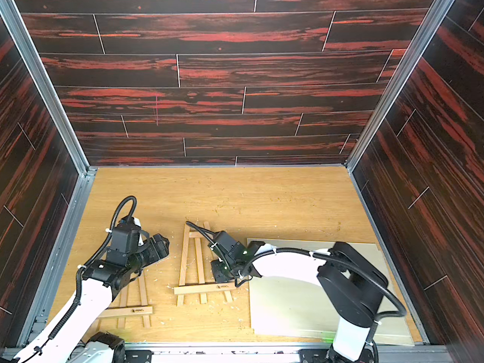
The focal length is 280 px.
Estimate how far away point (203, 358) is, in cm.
77.5
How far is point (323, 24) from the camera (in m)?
0.796
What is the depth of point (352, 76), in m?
0.924
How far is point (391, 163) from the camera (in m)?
0.978
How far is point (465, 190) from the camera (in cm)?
70.0
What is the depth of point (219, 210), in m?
1.074
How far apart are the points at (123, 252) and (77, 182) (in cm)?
74.2
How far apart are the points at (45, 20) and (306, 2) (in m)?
0.737
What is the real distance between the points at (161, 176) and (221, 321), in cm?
62.8
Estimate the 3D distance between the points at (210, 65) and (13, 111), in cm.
60.5
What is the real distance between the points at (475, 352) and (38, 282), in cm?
126.6
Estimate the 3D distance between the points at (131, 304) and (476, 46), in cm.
113.8
